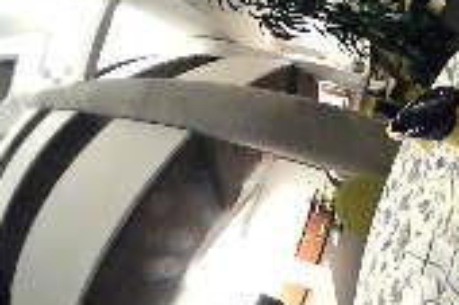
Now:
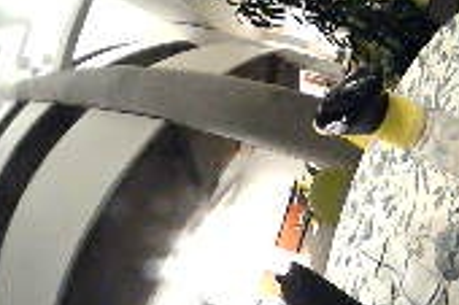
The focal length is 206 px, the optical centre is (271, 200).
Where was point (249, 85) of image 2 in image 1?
[274, 96]
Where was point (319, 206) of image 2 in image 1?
[344, 215]
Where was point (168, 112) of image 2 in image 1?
[195, 122]
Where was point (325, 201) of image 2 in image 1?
[350, 210]
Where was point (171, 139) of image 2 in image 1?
[195, 149]
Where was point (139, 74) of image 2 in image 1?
[164, 85]
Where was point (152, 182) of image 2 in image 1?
[177, 190]
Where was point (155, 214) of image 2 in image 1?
[177, 222]
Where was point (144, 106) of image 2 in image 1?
[170, 117]
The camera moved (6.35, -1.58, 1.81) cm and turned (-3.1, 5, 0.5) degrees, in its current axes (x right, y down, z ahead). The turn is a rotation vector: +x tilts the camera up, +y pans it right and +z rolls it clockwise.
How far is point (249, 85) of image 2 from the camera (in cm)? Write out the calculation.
In image 1: (274, 96)
Lens distortion: too large to triangulate
Depth by eye ≈ 176.3 cm
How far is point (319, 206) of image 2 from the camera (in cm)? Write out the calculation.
In image 1: (344, 215)
Lens distortion: small
Corrected for the turn = (344, 215) rotated by (3.1, -5, -0.5) degrees = (324, 203)
Disparity in x = 324 - 319 = 5 px, too small to triangulate
Depth by eye ≈ 146.3 cm
